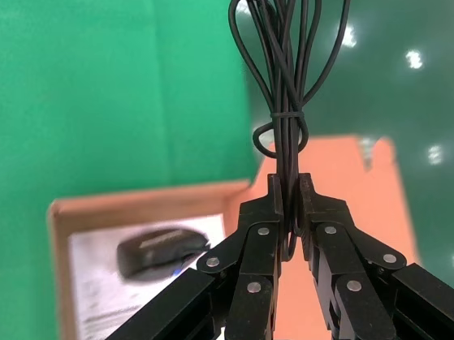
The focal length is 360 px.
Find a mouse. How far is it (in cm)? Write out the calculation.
Pixel: (161, 247)
Endpoints: (117, 261), (205, 237)
Size in the image = √((205 − 117)² + (261 − 237)²) = 91 px
Actual size ≈ 8.5 cm
Depth = focal length × actual size / size in the image = 360 × 8.5 / 91 = 33.6 cm
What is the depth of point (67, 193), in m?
0.310
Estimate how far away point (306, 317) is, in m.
0.356
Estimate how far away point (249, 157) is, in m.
0.429
